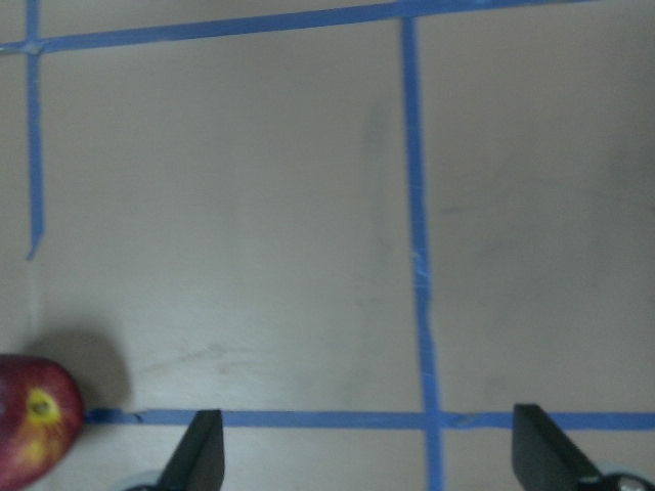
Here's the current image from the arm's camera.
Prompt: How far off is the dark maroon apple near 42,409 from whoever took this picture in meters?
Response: around 0.272 m

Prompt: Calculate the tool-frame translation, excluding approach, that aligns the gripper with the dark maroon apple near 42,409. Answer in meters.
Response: left by 0.178 m and down by 0.047 m

